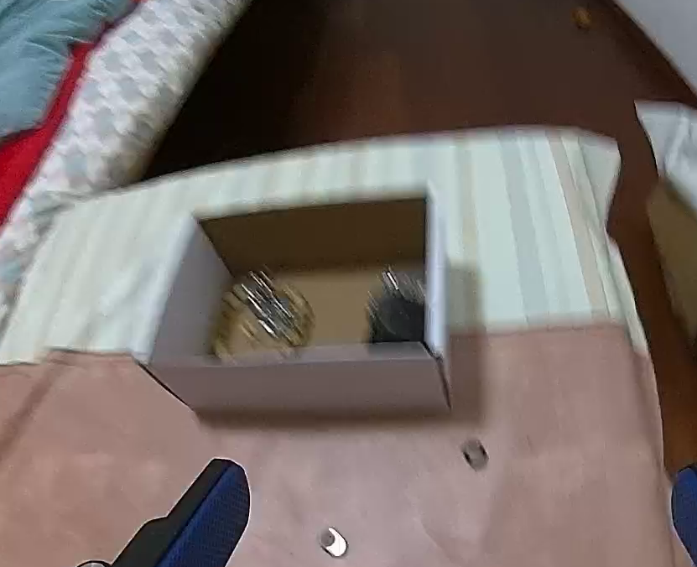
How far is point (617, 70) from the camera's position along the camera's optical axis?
124.5 centimetres

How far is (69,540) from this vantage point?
30.7 centimetres

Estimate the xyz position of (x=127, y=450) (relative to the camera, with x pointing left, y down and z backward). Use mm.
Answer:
(166, 116, -340)

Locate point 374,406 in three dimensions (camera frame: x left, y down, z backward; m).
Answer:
(-0.015, 0.075, -0.310)

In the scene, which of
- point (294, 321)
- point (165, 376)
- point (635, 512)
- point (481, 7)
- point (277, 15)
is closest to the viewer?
point (635, 512)

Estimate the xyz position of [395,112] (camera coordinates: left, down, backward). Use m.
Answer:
(-0.108, -0.442, -1.289)

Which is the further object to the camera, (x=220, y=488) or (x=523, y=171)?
(x=523, y=171)

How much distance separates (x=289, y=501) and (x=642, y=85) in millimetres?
1392

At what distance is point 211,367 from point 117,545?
155mm

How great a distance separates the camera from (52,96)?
672mm

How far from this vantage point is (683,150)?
0.700m

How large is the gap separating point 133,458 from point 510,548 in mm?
261

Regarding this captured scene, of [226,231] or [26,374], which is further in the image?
[26,374]

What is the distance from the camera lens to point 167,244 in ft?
1.509

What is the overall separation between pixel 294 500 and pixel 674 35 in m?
1.393

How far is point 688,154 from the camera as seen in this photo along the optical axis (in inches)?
27.39

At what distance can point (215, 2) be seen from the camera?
979mm

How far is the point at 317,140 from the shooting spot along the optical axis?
1286 millimetres

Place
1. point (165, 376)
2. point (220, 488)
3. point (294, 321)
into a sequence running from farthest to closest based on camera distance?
point (294, 321) → point (165, 376) → point (220, 488)

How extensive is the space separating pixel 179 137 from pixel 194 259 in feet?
4.094

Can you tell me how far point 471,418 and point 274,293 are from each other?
6.83 inches

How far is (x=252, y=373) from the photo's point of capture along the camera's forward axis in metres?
0.288

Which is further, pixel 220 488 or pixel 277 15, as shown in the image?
pixel 277 15
